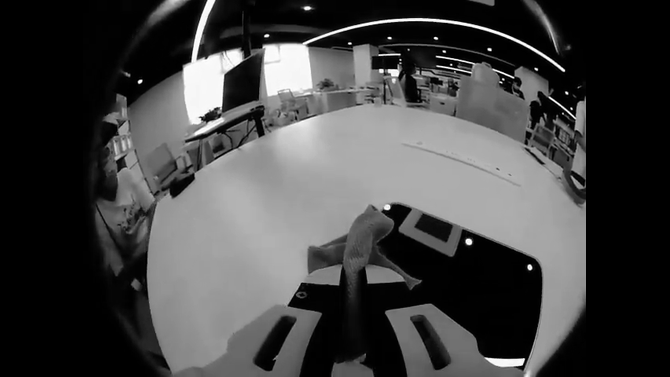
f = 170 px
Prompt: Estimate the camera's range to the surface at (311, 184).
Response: 243 mm

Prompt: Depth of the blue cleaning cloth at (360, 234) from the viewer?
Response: 116 mm

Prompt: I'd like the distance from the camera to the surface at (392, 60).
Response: 2561 mm

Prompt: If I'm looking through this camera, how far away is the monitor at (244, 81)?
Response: 476 mm

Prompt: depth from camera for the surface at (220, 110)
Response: 1803 mm

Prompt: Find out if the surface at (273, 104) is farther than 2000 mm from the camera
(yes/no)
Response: yes

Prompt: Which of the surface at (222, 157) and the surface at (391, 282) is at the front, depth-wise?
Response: the surface at (391, 282)

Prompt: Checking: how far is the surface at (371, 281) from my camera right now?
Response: 80 mm

